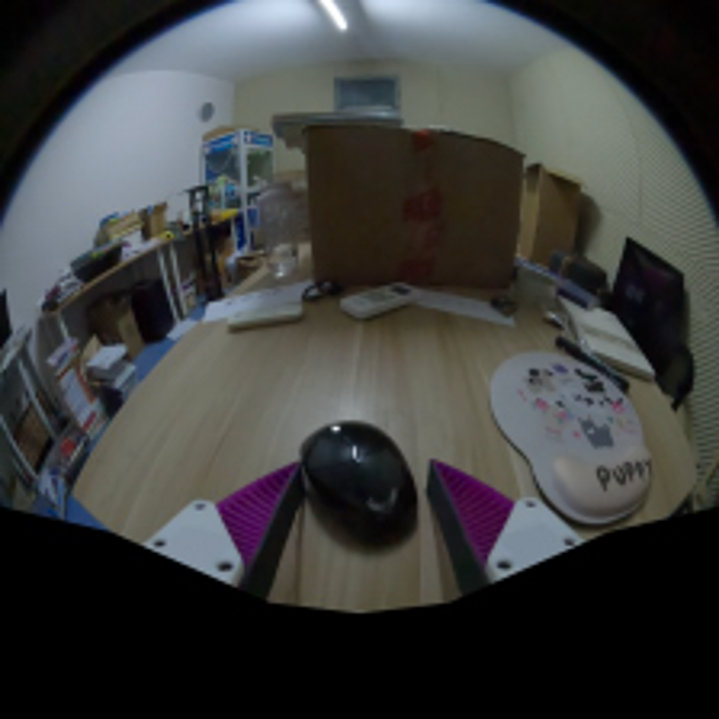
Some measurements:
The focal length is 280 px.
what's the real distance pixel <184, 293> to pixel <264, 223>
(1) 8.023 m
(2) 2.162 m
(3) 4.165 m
2
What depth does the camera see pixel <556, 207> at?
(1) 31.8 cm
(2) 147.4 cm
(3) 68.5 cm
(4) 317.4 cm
2
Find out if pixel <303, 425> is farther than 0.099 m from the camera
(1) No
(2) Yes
2
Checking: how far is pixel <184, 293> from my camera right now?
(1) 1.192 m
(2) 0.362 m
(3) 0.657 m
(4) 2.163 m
4
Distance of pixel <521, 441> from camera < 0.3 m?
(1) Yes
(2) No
1
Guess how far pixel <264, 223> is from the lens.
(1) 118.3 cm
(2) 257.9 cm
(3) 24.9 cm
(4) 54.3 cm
4
